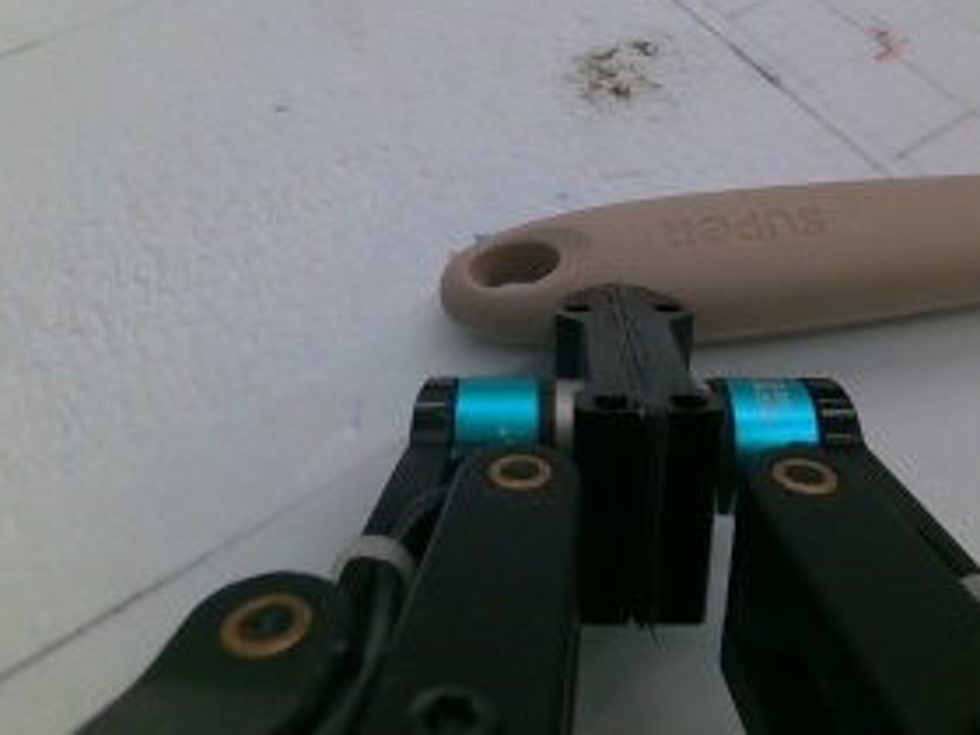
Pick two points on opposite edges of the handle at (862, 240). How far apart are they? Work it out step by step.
Real size ≈ 1.7 cm
Endpoints: (858, 183), (869, 316)
Apparent size = √((869 - 858)² + (316 - 183)²) = 133 px
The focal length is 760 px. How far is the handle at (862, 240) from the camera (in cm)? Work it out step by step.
Distance from the camera = focal length · real size / apparent size = 760 · 1.7 / 133 = 9.7 cm
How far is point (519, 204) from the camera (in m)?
0.134
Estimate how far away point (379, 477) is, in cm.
10.7
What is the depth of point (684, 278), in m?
0.096
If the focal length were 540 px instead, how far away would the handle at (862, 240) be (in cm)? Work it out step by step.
Distance from the camera = focal length · real size / apparent size = 540 · 1.7 / 133 = 6.9 cm
